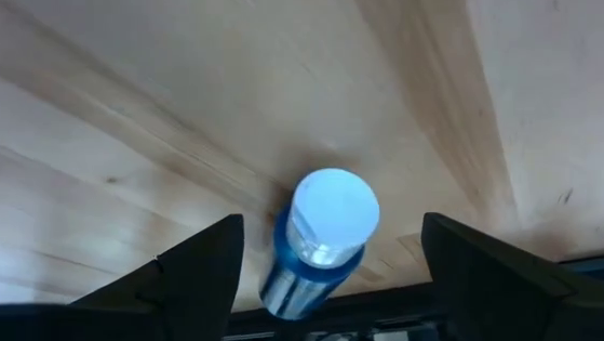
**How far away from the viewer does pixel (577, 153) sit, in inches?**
4.4 in

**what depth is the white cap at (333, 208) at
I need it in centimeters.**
11.0 cm

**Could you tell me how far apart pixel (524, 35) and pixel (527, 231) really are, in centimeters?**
12.1 cm

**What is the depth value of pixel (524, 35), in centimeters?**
7.7 cm

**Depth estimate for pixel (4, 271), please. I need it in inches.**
8.8 in

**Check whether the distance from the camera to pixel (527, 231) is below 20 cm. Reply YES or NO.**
YES

